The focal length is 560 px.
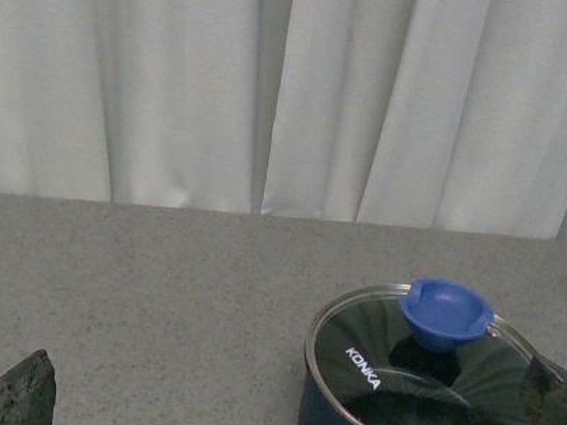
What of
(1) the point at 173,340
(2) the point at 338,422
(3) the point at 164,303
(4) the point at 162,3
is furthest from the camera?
(4) the point at 162,3

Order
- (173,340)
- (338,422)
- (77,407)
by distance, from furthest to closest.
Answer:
(173,340) > (77,407) > (338,422)

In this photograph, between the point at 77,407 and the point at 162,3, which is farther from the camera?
the point at 162,3

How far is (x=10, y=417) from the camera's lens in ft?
0.246

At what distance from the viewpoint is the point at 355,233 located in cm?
72.1

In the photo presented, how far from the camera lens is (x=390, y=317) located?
1.424 feet

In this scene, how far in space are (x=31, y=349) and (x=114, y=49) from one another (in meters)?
0.357

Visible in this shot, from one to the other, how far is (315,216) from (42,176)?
14.03 inches

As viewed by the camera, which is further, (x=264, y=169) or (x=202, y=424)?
(x=264, y=169)

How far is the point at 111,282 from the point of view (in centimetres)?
56.9

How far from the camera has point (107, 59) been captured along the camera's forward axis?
653 millimetres

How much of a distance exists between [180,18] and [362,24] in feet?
0.652

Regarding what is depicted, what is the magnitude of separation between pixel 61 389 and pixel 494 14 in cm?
57.9

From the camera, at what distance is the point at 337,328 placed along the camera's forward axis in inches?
16.20

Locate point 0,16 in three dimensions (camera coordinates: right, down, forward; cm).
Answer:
(-31.4, -21.8, 61.8)

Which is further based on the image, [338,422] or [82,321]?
[82,321]

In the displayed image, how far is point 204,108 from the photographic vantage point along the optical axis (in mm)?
668

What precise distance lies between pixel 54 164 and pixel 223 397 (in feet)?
1.343

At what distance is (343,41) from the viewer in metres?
0.637

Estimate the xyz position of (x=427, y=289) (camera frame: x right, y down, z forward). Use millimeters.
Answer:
(98, 53, 391)

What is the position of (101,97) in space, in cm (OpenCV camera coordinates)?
(-21.6, -13.6, 66.5)

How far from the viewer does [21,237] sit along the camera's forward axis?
62.6cm

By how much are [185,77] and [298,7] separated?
0.479ft
